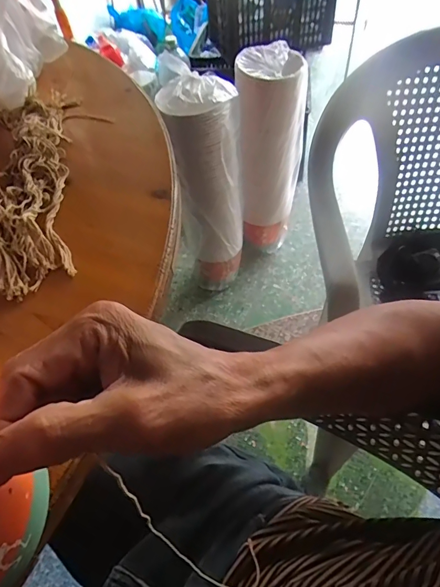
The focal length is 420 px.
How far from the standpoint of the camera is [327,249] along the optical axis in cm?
59.2

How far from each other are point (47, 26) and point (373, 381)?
2.444 feet

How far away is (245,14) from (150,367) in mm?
1562

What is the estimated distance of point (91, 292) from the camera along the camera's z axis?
38.7cm

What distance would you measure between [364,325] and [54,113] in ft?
1.665

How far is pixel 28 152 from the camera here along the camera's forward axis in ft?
1.636

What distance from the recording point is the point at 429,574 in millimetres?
274

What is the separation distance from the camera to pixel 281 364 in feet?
0.773

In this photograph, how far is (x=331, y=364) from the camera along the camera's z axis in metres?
0.257

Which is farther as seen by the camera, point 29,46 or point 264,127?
point 264,127

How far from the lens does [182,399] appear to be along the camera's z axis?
7.34 inches

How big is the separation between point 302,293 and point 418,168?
57.9cm

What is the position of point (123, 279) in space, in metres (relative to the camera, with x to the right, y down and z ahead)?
(-0.091, -0.014, 0.393)

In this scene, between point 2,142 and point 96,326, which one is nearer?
point 96,326

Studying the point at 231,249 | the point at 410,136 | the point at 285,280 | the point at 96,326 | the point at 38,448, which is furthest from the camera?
the point at 285,280

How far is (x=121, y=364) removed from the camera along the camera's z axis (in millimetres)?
191

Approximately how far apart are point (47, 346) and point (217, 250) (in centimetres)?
101.5

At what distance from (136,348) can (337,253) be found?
446 mm

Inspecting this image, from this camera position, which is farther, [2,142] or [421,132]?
[421,132]

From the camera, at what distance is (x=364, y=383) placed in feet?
0.970

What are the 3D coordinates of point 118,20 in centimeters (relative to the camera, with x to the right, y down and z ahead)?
(-50.7, -136.8, 210.1)

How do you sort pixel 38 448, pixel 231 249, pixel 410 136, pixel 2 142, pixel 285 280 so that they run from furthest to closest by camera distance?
pixel 285 280
pixel 231 249
pixel 410 136
pixel 2 142
pixel 38 448

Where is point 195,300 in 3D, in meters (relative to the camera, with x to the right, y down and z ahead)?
(-0.080, 0.023, 1.339)
